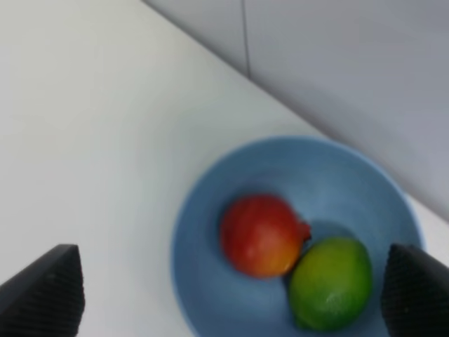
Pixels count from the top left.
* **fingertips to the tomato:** 25.7cm
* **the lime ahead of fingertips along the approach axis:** 19.0cm
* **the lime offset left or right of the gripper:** 8.9cm right
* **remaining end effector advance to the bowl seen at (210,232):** 26.2cm
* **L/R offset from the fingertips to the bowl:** 0.9cm left
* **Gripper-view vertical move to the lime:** down
